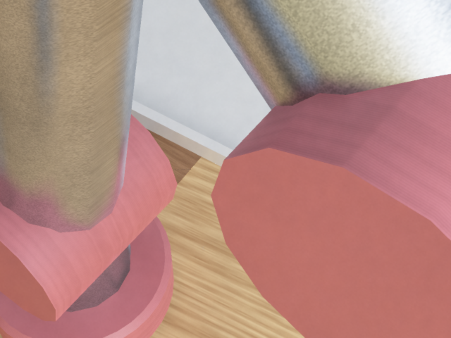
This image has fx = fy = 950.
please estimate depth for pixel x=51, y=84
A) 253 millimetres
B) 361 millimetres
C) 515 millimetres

B

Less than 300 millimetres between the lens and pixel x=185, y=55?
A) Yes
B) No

B

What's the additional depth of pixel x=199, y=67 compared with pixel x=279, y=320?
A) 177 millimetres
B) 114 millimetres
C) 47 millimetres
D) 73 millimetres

B

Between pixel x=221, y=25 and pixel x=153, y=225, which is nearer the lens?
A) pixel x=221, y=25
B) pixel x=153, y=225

A

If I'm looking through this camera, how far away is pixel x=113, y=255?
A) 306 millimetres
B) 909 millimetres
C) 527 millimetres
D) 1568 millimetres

C

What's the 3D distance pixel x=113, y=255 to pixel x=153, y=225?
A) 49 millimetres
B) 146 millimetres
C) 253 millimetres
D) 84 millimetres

D

